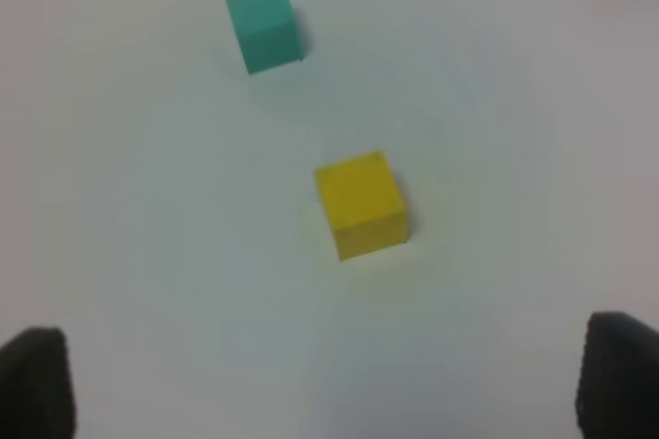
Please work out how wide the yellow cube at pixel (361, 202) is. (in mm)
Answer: 41 mm.
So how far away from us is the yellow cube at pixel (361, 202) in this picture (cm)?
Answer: 36.0 cm.
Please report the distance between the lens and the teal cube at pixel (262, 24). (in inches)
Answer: 17.4 in.
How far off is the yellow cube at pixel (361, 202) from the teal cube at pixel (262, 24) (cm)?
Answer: 15.0 cm.
